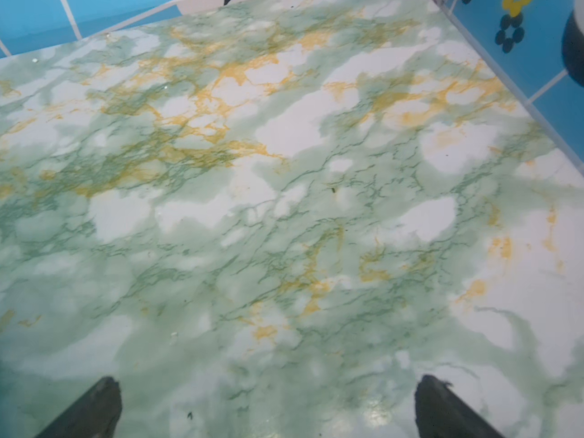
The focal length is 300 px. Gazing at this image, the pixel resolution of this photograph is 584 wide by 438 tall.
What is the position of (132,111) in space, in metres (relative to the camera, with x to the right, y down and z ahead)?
(-0.138, -0.087, 0.249)

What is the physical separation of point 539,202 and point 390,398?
5.83 inches

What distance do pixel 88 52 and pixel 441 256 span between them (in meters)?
0.359

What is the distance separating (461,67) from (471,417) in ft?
0.850

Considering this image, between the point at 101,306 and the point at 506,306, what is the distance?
0.230m

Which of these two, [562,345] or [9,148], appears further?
[9,148]

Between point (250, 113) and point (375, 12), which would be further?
point (375, 12)

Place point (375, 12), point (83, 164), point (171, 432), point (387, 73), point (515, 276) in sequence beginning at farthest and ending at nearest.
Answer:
point (375, 12)
point (387, 73)
point (83, 164)
point (515, 276)
point (171, 432)

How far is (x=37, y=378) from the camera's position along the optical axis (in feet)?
0.514

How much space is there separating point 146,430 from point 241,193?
13.8 cm

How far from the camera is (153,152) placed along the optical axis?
0.228m

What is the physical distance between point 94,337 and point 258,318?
0.318 ft

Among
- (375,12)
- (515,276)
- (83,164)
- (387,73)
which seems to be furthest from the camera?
(375,12)

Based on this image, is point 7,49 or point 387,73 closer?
point 387,73

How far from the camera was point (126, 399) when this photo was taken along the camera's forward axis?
0.152 meters

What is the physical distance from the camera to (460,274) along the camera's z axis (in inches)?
7.18

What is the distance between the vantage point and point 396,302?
17.5cm

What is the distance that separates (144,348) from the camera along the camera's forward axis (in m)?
0.163

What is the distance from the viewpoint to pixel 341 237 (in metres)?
0.193

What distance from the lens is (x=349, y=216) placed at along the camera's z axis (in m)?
0.200

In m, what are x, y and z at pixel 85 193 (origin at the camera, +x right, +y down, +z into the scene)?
(-0.154, -0.018, 0.212)

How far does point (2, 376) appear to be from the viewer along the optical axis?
15.7 cm

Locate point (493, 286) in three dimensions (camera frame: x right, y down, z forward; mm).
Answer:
(111, 35, 179)
